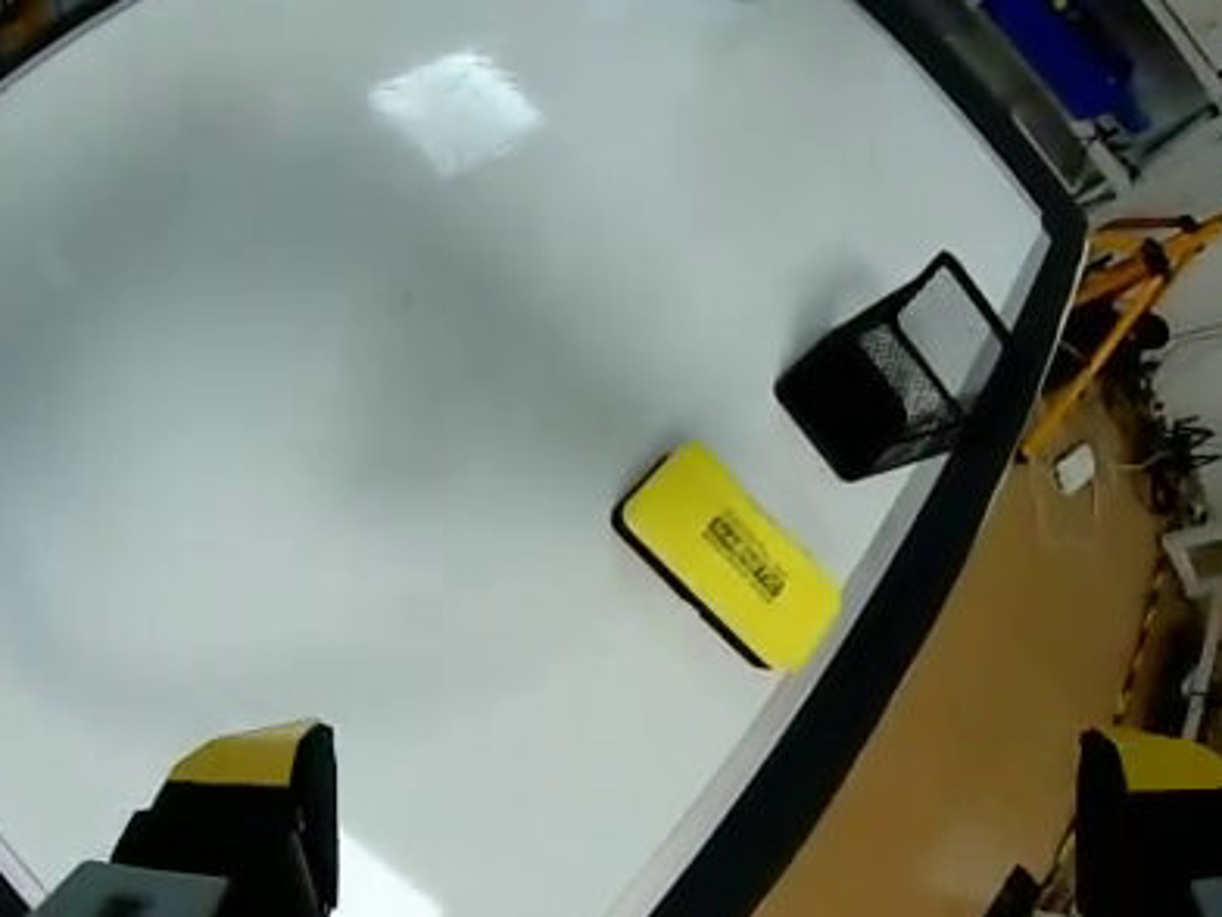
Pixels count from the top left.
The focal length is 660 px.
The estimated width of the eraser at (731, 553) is 5.2 cm.
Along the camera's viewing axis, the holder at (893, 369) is 29.0 cm out.
